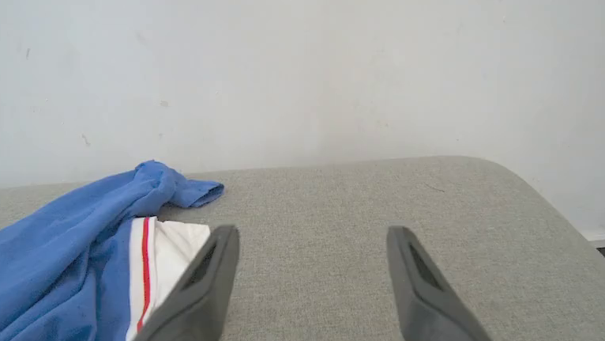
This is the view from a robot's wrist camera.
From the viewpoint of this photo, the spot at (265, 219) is 369 mm away.
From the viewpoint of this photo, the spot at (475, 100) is 568 mm away.
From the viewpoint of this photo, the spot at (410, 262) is 94 mm away.
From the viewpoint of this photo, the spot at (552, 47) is 529 mm away.
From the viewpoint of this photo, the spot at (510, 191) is 425 mm away.
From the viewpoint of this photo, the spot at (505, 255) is 328 mm away.
